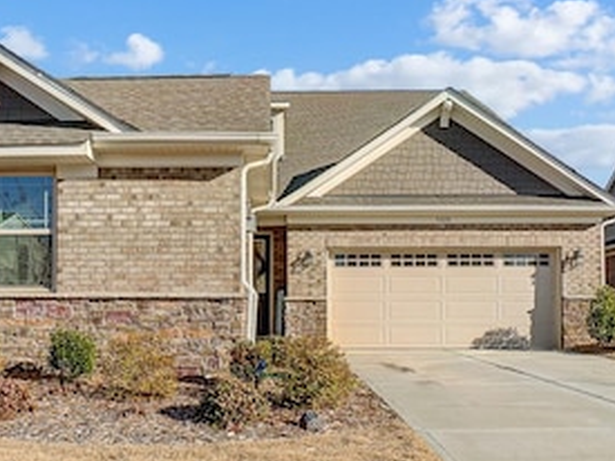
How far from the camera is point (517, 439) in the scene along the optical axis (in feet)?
21.5

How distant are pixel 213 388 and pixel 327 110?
1446 cm

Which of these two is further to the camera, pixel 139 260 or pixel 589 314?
pixel 589 314

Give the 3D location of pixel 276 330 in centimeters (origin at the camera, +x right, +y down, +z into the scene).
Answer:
(-72, 225, 1579)

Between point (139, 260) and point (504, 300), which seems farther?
point (504, 300)

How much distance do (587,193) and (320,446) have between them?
456 inches

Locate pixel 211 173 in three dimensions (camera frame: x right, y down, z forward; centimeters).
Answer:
(-142, -82, 1044)

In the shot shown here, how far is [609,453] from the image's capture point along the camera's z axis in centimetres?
609

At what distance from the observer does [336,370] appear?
25.3 ft

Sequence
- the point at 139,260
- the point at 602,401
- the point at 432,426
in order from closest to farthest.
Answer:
the point at 432,426, the point at 602,401, the point at 139,260

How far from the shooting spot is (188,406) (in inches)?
310

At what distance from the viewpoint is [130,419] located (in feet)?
24.0

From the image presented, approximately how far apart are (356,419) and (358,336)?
8.04 metres

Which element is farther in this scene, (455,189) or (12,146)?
(455,189)

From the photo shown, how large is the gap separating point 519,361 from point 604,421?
569cm

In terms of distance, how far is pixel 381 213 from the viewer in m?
15.3

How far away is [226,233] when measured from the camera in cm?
1030

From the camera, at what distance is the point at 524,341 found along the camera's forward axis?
15.5 meters

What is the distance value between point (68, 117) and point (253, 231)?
18.7 ft

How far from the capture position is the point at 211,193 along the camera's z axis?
34.2 ft

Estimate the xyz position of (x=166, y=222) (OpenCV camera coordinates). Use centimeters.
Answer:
(-207, -10, 1031)

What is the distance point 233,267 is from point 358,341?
5803 millimetres

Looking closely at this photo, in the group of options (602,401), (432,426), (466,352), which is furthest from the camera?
(466,352)
